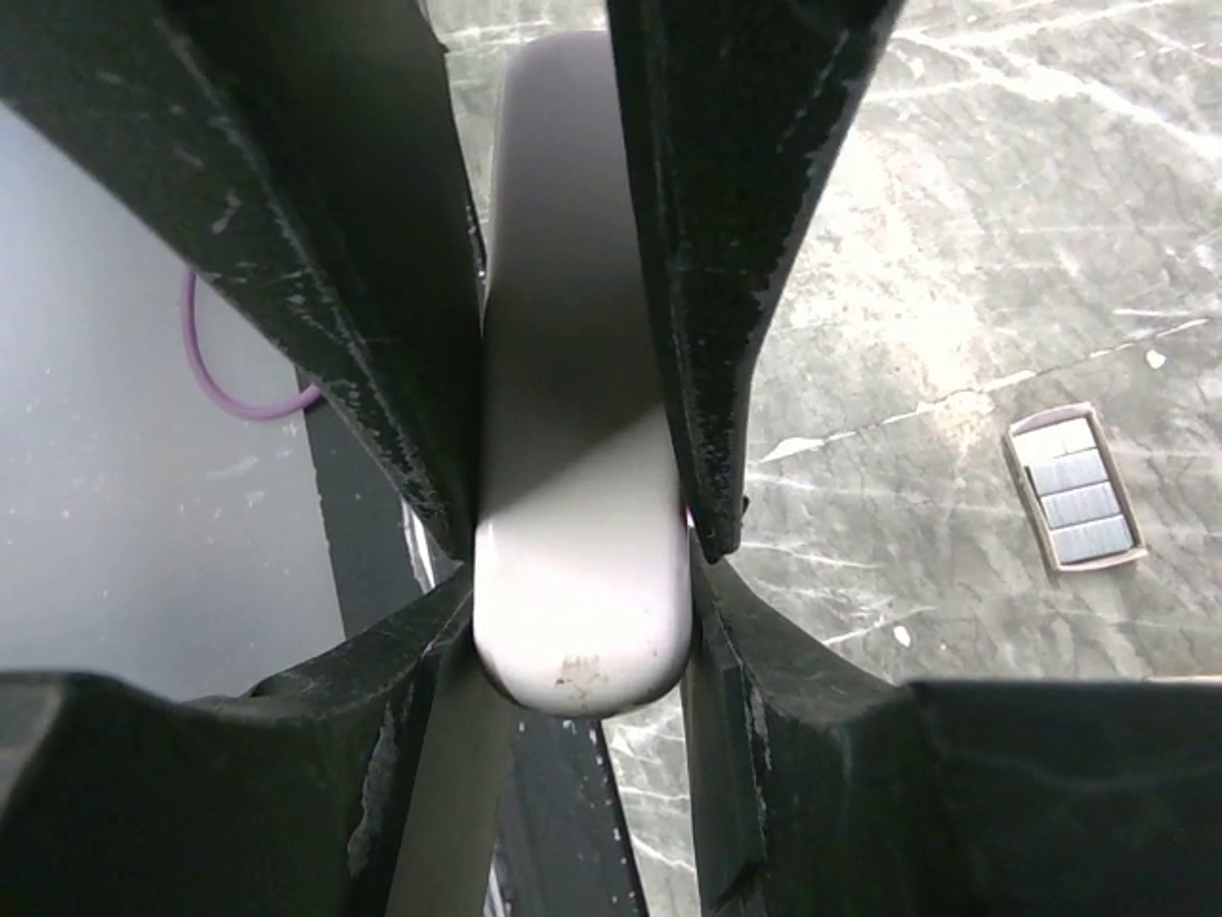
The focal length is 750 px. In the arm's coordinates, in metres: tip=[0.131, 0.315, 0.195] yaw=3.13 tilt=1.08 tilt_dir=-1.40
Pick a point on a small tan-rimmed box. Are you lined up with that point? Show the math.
Small tan-rimmed box: at (1030, 501)
Where the gripper would land, going straight down: (597, 547)
Gap right in the picture ≈ 0.108 m
Gap up in the picture ≈ 0.024 m
Picture right, in the arm's axes = (cos(yaw), sin(yaw)) = (cos(3.13), sin(3.13)) = (-1.000, 0.012)
Picture up, in the arm's axes = (-sin(yaw), cos(yaw)) = (-0.012, -1.000)
Move = gap right × picture right + gap up × picture up = 0.108 × (-1.000, 0.012) + 0.024 × (-0.012, -1.000) = (-0.108, -0.023) m
Goal = tip + move = (0.131, 0.315) + (-0.108, -0.023) = (0.023, 0.292) m
Distance to move = √((-0.108)² + (-0.023)²) = 0.110 m
Lined up (within 0.02 m)? 0.110 ≥ 0.02, so no
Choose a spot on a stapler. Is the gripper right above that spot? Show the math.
Stapler: at (583, 480)
Where the gripper would land, going straight down: (597, 547)
Gap right in the picture ≈ 0.018 m
Gap up in the picture ≈ 0.005 m
Picture right, in the arm's axes = (cos(yaw), sin(yaw)) = (cos(3.13), sin(3.13)) = (-1.000, 0.012)
Picture up, in the arm's axes = (-sin(yaw), cos(yaw)) = (-0.012, -1.000)
Move = gap right × picture right + gap up × picture up = 0.018 × (-1.000, 0.012) + 0.005 × (-0.012, -1.000) = (-0.018, -0.005) m
Goal = tip + move = (0.131, 0.315) + (-0.018, -0.005) = (0.113, 0.310) m
Distance to move = √((-0.018)² + (-0.005)²) = 0.019 m
Lined up (within 0.02 m)? 0.019 < 0.02, so yes
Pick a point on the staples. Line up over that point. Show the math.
Staples: at (1074, 488)
Where the gripper would land, going straight down: (597, 547)
Gap right in the picture ≈ 0.122 m
Gap up in the picture ≈ 0.028 m
Picture right, in the arm's axes = (cos(yaw), sin(yaw)) = (cos(3.13), sin(3.13)) = (-1.000, 0.012)
Picture up, in the arm's axes = (-sin(yaw), cos(yaw)) = (-0.012, -1.000)
Move = gap right × picture right + gap up × picture up = 0.122 × (-1.000, 0.012) + 0.028 × (-0.012, -1.000) = (-0.122, -0.027) m
Goal = tip + move = (0.131, 0.315) + (-0.122, -0.027) = (0.009, 0.288) m
Distance to move = √((-0.122)² + (-0.027)²) = 0.125 m
Already lined up (within 0.02 m)? 0.125 ≥ 0.02, so no
